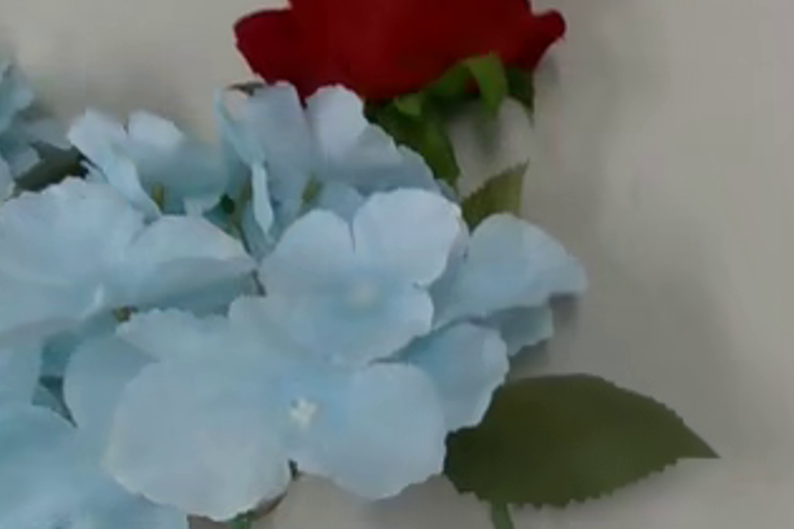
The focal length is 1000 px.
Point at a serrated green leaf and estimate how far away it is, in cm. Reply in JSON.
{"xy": [530, 442], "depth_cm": 28.3}
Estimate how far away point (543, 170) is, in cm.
29.4
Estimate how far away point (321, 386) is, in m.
0.235
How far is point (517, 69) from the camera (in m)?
0.283
